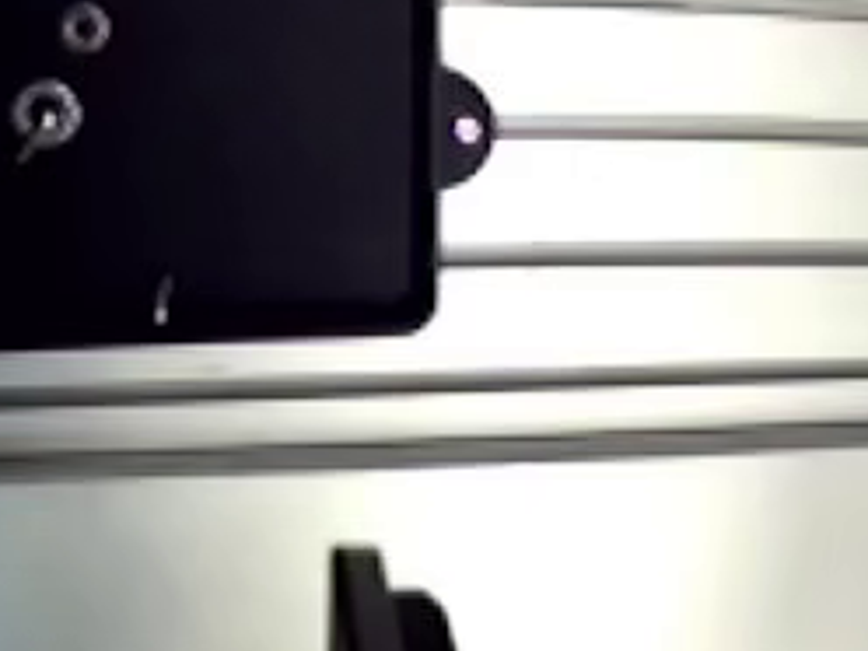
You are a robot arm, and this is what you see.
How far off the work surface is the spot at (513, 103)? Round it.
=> 0 inches
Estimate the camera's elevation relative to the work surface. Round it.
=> 19 inches
